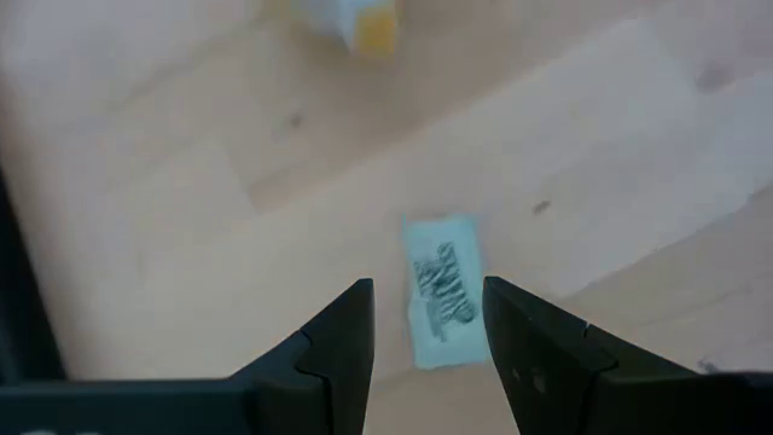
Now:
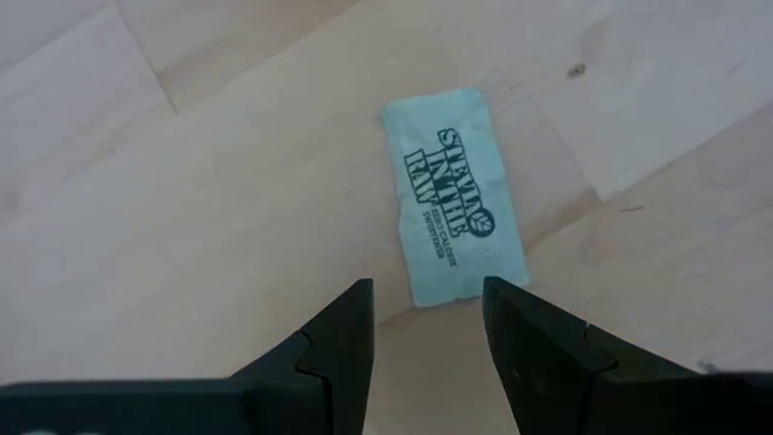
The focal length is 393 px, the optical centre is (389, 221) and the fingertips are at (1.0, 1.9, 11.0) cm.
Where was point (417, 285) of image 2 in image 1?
[419, 353]
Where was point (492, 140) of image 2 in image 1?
[477, 254]
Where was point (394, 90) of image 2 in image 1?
[409, 216]
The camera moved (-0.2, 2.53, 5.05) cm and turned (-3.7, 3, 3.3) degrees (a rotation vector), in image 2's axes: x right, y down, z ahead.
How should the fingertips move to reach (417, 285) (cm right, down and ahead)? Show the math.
Same point in image 1: (419, 353)
Lens distortion: small
Without the rotation = (419, 353) rotated by (3.7, -3, -3.3) degrees = (405, 324)
Disparity in y = 324 - 285 = 39 px
Pixels from centre = 324 - 221 = 103 px
Depth = (focal length * move down - pixels from centre * move ahead) / disparity = (393 * 2.53 - 103 * 5.05) / 39 = (994.29 - 520.15) / 39 = 474.14 / 39 = 12.2 cm
Right of the camera = (x - centre x) * depth / focal length = (417 - 389) * 12.2 / 393 = 0.9 cm
Down from the camera = (y - centre y) * depth / focal length = (285 - 221) * 12.2 / 393 = 2.0 cm
From the fingertips = (right, down, depth) - fingertips = (0.9, 2.0, 12.2) - (1.0, 1.9, 11.0) = (-0.1, 0.1, 1.2) cm
Between the fingers? maybe
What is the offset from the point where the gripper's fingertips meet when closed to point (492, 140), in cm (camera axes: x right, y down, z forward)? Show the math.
Same point in image 1: (477, 254)
Lens distortion: small
Without the rotation = (477, 254) rotated by (3.7, -3, -3.3) degrees = (456, 224)
Disparity in y = 224 - 140 = 84 px
Pixels from centre = 224 - 221 = 3 px
Depth = (focal length * move down - pixels from centre * move ahead) / disparity = (393 * 2.53 - 3 * 5.05) / 84 = (994.29 - 15.15) / 84 = 979.14 / 84 = 11.7 cm
Right of the camera = (x - centre x) * depth / focal length = (492 - 389) * 11.7 / 393 = 3.1 cm
Down from the camera = (y - centre y) * depth / focal length = (140 - 221) * 11.7 / 393 = -2.4 cm
From the fingertips = (right, down, depth) - fingertips = (3.1, -2.4, 11.7) - (1.0, 1.9, 11.0) = (2.1, -4.3, 0.7) cm
Between the fingers? no
